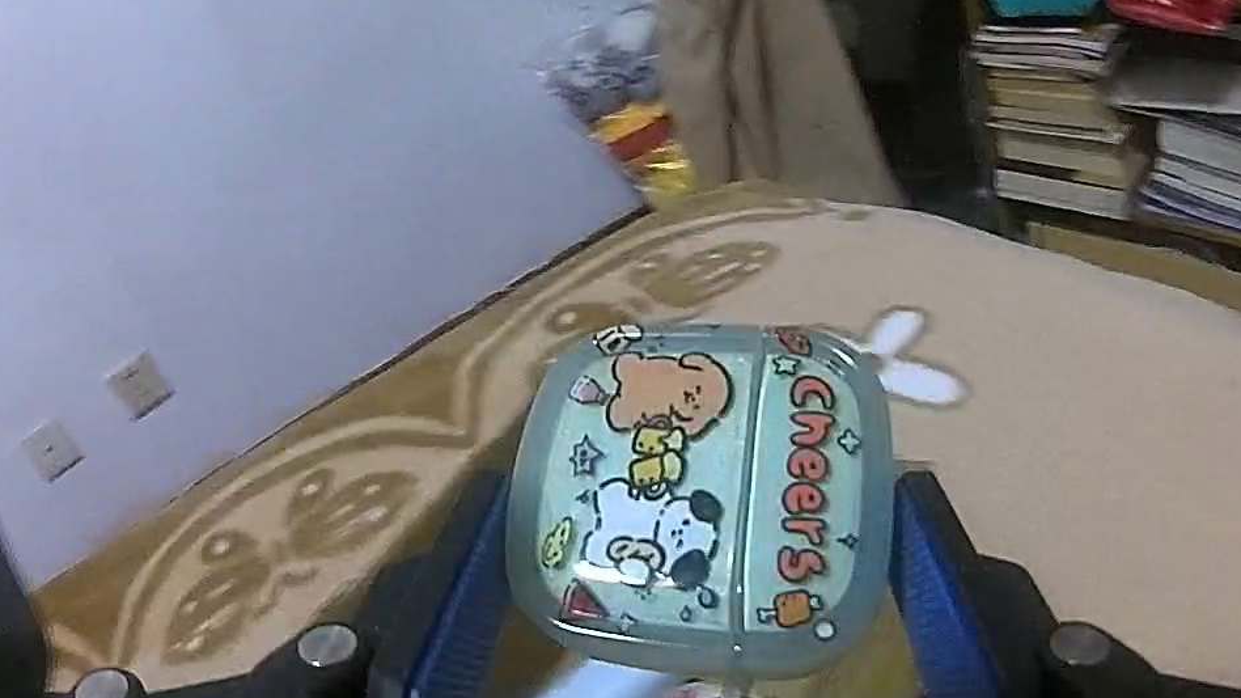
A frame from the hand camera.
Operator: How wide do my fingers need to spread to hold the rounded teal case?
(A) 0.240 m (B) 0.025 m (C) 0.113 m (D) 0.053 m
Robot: D
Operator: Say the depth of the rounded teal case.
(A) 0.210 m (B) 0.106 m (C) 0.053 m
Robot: B
